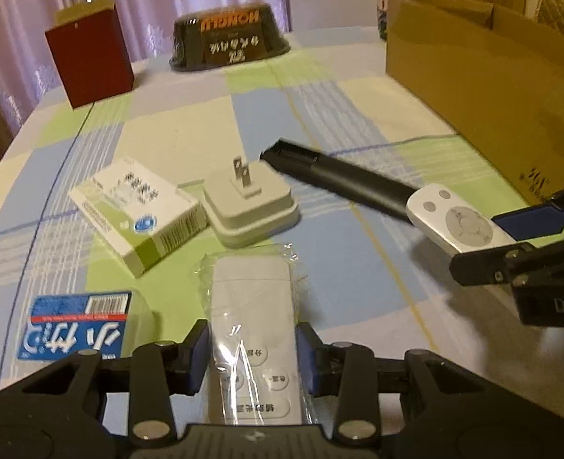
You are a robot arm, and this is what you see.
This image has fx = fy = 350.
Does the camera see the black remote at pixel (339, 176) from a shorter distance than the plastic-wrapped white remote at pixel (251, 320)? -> no
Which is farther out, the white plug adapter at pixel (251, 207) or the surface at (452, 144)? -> I think the surface at (452, 144).
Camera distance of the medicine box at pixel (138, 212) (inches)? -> 9.9 in from the camera.
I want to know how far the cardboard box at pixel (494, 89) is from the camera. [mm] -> 269 mm from the camera.
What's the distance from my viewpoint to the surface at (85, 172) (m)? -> Somewhere near 0.342 m.
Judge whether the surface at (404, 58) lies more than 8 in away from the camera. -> yes
